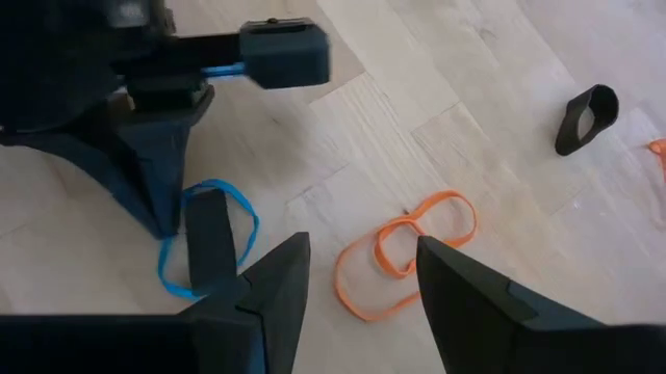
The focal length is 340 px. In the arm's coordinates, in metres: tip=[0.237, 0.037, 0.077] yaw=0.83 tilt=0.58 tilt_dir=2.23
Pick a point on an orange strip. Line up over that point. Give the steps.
Orange strip: at (382, 232)
Going straight down, the gripper lands at: (336, 252)
Error right in the picture ≈ 0.028 m
Error up in the picture ≈ 0.012 m
Picture right, in the arm's axes = (cos(yaw), sin(yaw)) = (cos(0.83), sin(0.83)) = (0.675, 0.738)
Picture up, in the arm's axes = (-sin(yaw), cos(yaw)) = (-0.738, 0.675)
Move = error right · picture right + error up · picture up = 0.028 · (0.675, 0.738) + 0.012 · (-0.738, 0.675) = (0.010, 0.029) m
New position = tip + move = (0.237, 0.037) + (0.010, 0.029) = (0.247, 0.066) m
Distance to move = √(0.010² + 0.029²) = 0.031 m
Lined up already (within 0.02 m)? 0.031 ≥ 0.02, so no
